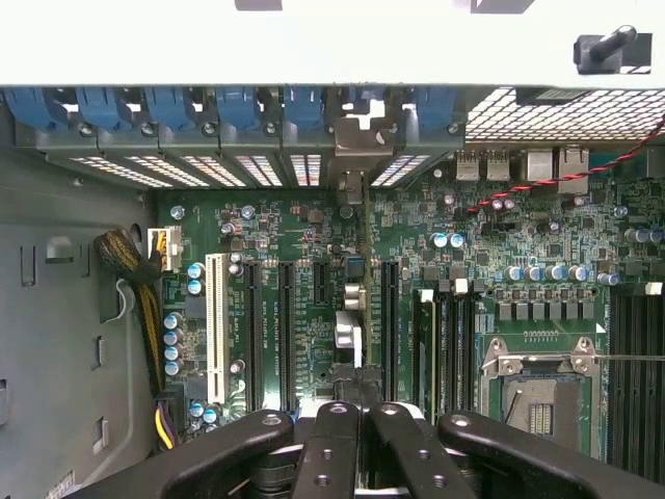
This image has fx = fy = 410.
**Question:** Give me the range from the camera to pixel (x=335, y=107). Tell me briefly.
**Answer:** Around 13.4 centimetres.

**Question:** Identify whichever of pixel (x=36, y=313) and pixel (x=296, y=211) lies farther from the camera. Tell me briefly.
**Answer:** Pixel (x=296, y=211) is deeper.

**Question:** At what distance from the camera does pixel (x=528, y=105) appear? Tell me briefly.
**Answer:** About 12.1 centimetres.

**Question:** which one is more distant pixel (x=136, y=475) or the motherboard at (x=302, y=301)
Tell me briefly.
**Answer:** That's the motherboard at (x=302, y=301).

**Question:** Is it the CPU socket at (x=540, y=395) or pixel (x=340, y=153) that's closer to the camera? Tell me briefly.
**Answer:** Pixel (x=340, y=153).

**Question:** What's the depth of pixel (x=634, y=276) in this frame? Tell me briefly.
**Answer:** Around 25.1 centimetres.

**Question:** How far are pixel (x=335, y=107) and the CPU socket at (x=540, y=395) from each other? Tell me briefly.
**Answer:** ~21.9 centimetres

